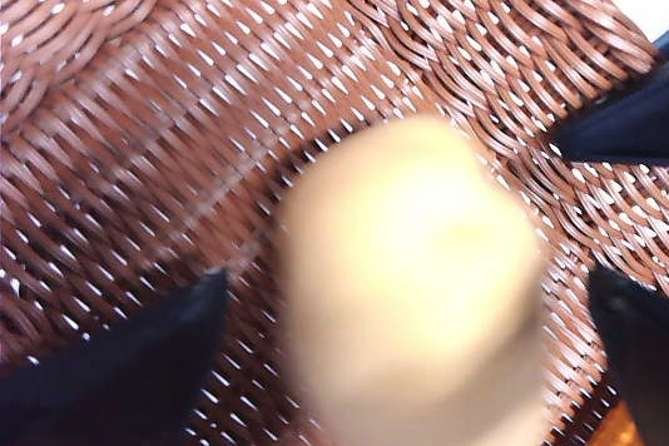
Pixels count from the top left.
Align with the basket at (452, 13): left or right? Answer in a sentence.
To center on the basket at (452, 13), the arm must translate right.
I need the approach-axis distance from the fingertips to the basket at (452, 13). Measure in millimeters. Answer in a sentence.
Along the gripper's pointing direction, the basket at (452, 13) lies ahead of the fingertips by 91mm.
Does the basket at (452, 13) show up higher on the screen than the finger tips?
Yes.
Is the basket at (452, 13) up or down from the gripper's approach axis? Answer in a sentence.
In gripper coordinates, the vertical direction toward the basket at (452, 13) is up.
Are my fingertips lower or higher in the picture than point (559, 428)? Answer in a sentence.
The fingertips are higher in the picture.
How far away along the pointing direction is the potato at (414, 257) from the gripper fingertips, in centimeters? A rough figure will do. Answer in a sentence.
Measured along the approach axis, the fingertips are short of the potato at (414, 257) by 2cm.
